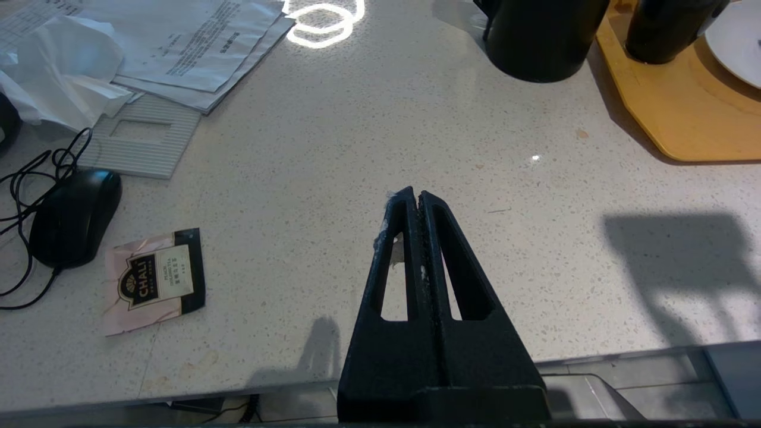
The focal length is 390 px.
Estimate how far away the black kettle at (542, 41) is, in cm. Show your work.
Physical span ≈ 13.0 cm
Endpoints: (484, 41), (592, 41)
Span in pixels = 592 - 484 = 108 px
Distance from the camera = focal length × physical span / span in pixels = 390 × 13.0 / 108 = 46.9 cm
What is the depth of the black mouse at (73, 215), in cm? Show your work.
Physical span ≈ 10.6 cm
Endpoints: (50, 266), (94, 169)
Span in pixels = √((94 - 50)² + (266 - 169)²) = 107 px
Distance from the camera = focal length × physical span / span in pixels = 390 × 10.6 / 107 = 38.6 cm
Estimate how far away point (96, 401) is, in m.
0.321
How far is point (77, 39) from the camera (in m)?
0.489
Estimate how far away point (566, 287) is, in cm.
36.2
